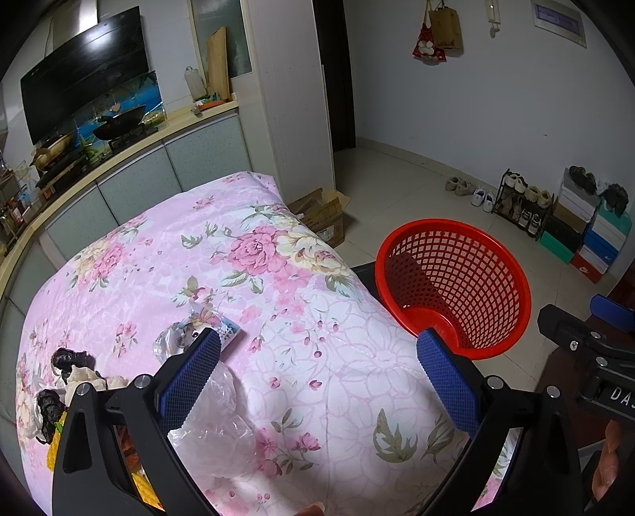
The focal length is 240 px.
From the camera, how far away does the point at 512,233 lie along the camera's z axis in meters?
1.19

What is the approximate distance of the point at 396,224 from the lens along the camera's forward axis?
134.7 cm

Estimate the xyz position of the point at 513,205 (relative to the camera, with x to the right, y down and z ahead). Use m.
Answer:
(1.295, -0.385, 1.193)

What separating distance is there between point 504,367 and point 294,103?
1368mm

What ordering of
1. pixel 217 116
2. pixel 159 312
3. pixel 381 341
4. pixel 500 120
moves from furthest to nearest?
pixel 500 120 → pixel 217 116 → pixel 159 312 → pixel 381 341

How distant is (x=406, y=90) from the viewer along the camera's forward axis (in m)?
1.53

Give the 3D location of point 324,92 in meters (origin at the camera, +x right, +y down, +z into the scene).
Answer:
(0.032, -0.759, 0.892)

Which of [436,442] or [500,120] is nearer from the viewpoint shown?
[436,442]

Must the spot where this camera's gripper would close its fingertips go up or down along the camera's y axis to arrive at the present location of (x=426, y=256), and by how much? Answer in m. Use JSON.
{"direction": "up", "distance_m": 0.046}

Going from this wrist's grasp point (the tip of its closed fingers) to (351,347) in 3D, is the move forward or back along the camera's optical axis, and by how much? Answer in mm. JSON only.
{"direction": "forward", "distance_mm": 56}

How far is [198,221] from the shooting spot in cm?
33.9

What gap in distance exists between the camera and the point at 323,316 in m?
0.21

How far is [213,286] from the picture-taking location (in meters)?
0.25

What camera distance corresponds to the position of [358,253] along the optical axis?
1.21 meters

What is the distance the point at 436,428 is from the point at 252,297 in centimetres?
20.2

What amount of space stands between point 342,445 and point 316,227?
1025 millimetres

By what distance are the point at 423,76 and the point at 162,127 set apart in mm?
1808

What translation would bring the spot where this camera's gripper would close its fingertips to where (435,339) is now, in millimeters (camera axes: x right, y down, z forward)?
(52, -1, -36)

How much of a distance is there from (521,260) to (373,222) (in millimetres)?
934

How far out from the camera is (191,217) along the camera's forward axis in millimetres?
351

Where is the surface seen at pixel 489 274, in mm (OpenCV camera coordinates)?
(251, 16, 292)

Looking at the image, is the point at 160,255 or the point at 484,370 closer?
the point at 160,255

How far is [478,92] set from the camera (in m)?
1.08

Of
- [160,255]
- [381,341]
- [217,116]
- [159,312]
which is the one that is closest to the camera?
[381,341]

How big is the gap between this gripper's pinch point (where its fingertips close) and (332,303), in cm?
8.5

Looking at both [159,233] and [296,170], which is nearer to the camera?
[159,233]

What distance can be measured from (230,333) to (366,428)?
0.431 ft
